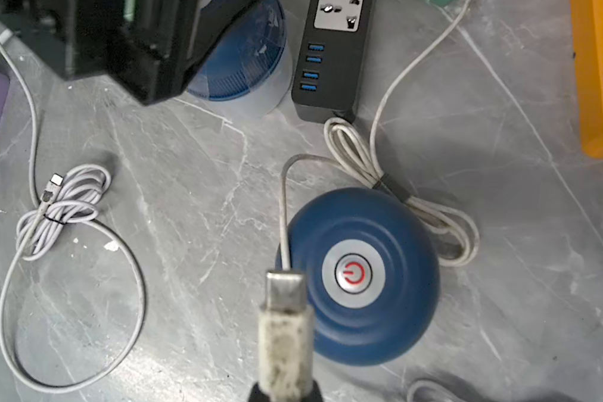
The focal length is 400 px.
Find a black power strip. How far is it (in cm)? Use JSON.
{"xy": [332, 54], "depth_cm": 30.5}
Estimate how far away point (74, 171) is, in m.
0.365
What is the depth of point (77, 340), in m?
0.333
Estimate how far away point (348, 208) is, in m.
0.200
